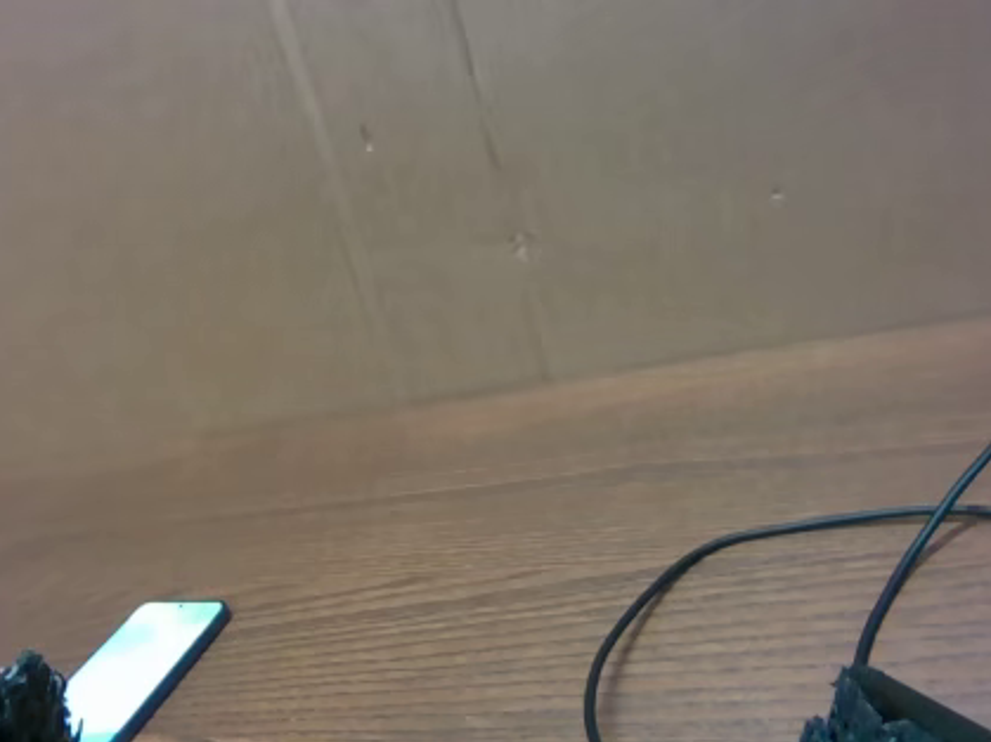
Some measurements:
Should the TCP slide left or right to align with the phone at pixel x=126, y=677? left
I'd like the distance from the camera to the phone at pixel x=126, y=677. approximately 17.1 inches
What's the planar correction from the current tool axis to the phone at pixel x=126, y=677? left: 7.5 inches, then down: 9.5 inches
